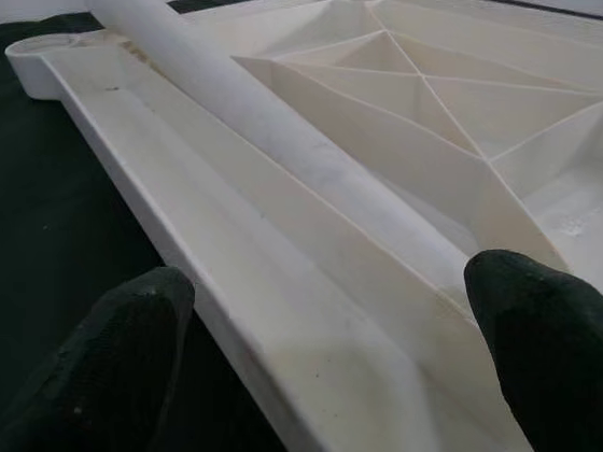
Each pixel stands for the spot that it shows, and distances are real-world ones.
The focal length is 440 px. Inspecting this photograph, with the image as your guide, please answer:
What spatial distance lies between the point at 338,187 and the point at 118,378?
10.2cm

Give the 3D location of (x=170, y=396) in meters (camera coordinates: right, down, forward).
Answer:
(-0.026, 0.035, 0.088)

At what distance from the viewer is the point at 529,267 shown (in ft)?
0.279

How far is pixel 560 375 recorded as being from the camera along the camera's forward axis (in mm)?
68

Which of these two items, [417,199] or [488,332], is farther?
[417,199]

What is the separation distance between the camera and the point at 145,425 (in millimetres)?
74

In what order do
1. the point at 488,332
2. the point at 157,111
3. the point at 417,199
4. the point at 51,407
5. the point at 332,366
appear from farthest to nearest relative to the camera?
the point at 157,111
the point at 417,199
the point at 332,366
the point at 488,332
the point at 51,407

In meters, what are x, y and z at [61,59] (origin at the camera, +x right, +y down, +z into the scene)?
(-0.148, -0.103, 0.271)

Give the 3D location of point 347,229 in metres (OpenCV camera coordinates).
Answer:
(0.015, 0.001, 0.145)

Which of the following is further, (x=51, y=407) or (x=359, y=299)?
(x=359, y=299)

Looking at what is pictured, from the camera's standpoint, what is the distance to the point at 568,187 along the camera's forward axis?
20.8cm

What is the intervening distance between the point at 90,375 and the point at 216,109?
0.167m

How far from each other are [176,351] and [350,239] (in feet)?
0.234

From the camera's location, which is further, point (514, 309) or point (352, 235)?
point (352, 235)

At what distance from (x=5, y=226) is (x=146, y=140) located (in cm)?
8.8

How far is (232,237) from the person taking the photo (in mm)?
171

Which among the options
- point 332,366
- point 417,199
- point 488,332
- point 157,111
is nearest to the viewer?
point 488,332

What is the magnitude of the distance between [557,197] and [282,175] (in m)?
0.128

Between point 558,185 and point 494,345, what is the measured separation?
0.513 ft

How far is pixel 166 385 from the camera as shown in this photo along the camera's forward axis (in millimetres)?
84

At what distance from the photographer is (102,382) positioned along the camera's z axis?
62mm

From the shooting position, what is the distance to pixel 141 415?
72 mm

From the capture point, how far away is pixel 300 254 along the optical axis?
0.161 m
